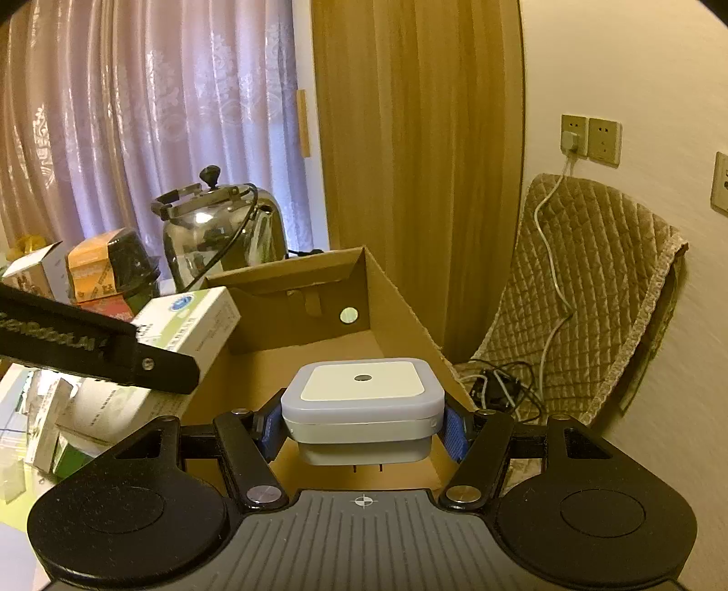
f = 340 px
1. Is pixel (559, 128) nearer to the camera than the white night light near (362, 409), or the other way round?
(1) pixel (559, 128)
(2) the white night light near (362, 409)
2
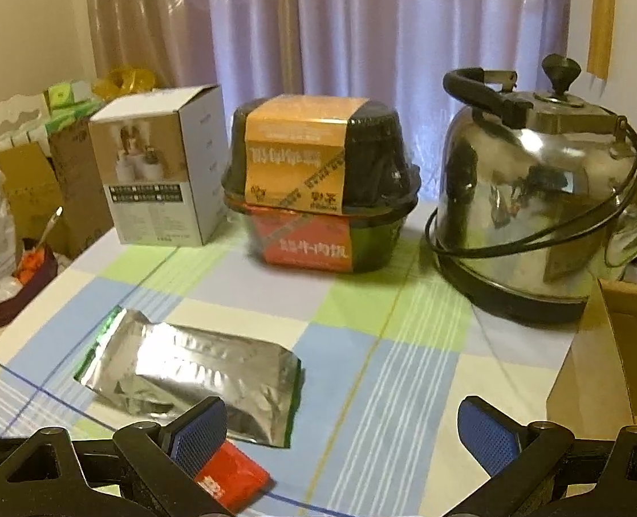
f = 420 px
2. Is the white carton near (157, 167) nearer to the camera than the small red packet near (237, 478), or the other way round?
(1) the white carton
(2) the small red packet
2
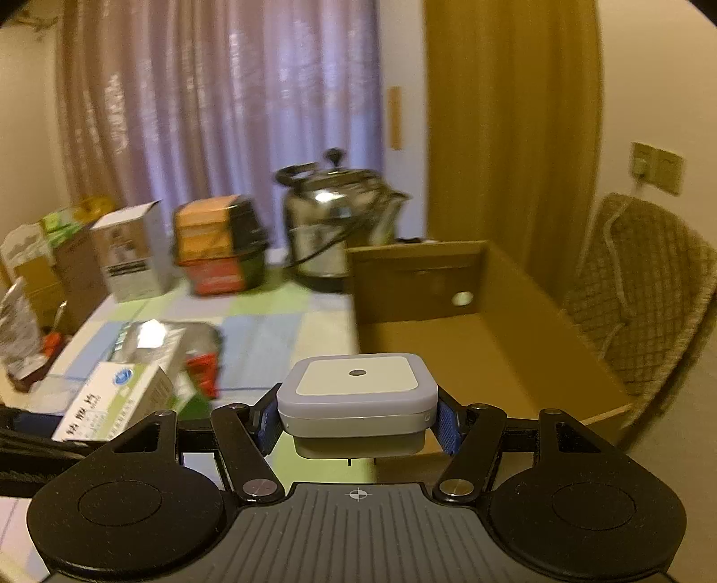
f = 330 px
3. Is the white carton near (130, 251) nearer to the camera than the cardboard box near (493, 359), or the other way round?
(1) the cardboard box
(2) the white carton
1
